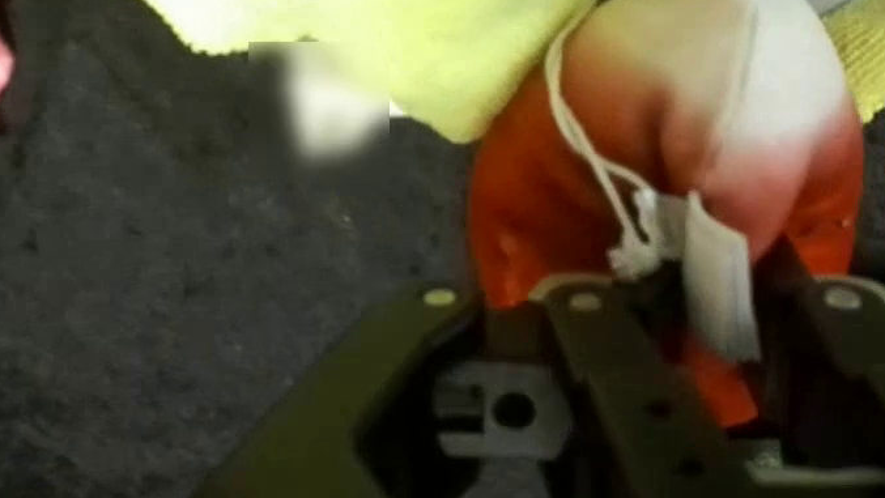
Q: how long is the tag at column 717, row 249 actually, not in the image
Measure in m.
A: About 0.020 meters
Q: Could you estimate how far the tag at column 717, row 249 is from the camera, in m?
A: About 0.134 meters
